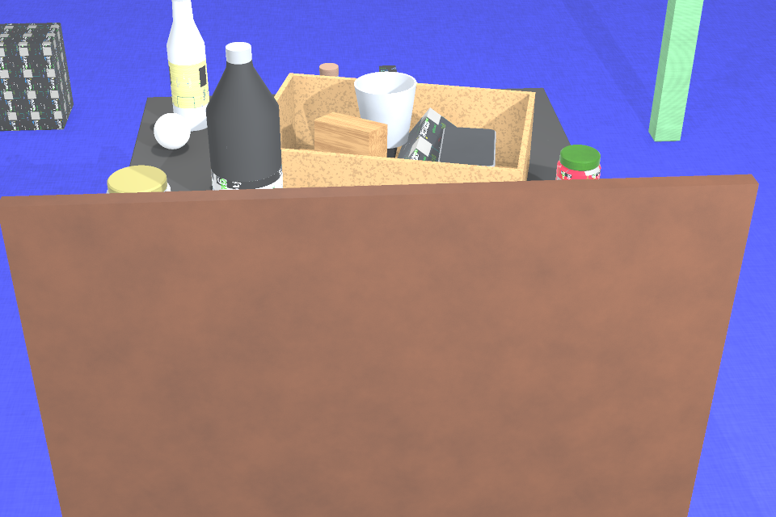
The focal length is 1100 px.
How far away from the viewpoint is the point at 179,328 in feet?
3.608

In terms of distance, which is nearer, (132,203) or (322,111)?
(132,203)

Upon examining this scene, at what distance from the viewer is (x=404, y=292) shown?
1.097 meters

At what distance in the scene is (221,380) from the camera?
3.738 feet

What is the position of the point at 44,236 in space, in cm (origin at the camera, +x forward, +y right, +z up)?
(103.2, -32.3, 2.1)

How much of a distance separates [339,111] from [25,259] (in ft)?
2.495

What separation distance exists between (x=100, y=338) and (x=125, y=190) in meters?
0.371

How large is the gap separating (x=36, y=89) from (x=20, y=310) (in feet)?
8.254

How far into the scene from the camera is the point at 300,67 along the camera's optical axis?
154.91 inches

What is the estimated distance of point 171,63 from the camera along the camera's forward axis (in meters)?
1.747

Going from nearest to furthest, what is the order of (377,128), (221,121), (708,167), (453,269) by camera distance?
(453,269) < (221,121) < (377,128) < (708,167)

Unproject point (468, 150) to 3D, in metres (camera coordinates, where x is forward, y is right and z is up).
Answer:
(1.534, 0.112, 0.151)

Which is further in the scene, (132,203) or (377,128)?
(377,128)

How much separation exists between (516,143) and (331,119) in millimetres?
300

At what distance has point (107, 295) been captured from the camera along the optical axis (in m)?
1.072

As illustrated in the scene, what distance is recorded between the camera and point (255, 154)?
1.319 meters

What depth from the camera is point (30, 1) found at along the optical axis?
4.496 metres
